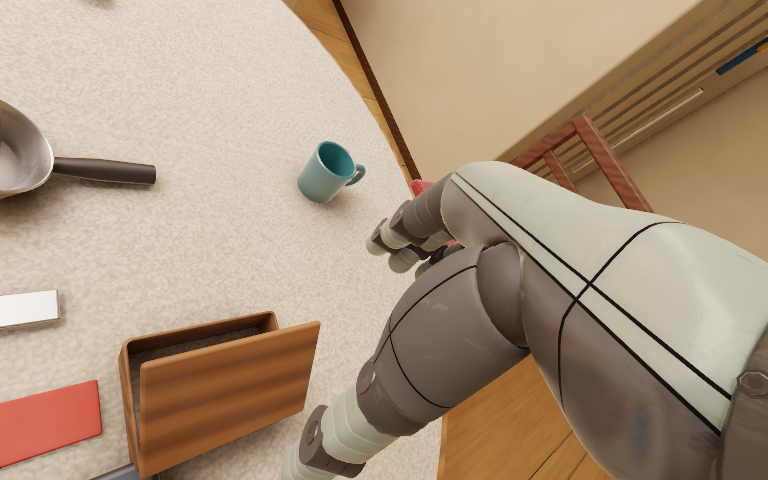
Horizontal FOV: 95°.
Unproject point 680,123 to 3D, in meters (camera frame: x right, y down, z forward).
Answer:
(1.842, -0.724, 2.181)

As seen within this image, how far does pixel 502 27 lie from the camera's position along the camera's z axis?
1637mm

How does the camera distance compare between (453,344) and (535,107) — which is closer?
(453,344)

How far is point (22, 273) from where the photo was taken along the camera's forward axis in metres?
0.299

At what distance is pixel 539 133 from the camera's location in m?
1.611

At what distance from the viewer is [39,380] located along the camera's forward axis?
276 mm

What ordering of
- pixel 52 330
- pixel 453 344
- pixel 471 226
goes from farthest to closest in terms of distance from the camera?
pixel 52 330
pixel 471 226
pixel 453 344

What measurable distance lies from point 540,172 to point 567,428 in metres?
1.431

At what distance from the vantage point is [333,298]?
475 millimetres

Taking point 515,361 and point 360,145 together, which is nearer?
point 515,361

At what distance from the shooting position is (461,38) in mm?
1800

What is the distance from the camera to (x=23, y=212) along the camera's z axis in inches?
12.56

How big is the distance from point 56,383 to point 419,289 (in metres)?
0.340

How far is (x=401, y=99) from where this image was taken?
6.982 feet

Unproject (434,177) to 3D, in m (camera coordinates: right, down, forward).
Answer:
(0.284, -0.352, 1.975)

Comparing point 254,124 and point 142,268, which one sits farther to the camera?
point 254,124

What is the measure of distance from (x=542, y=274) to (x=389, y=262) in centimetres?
17.6

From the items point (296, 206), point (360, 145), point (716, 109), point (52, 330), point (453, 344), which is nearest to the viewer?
point (453, 344)

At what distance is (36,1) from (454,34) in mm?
1793

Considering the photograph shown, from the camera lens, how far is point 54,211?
0.333 metres

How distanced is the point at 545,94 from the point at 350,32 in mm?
1554

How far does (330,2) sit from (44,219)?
2823 mm

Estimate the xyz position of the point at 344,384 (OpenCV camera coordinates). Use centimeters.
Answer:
(-4.8, 17.5, 42.6)
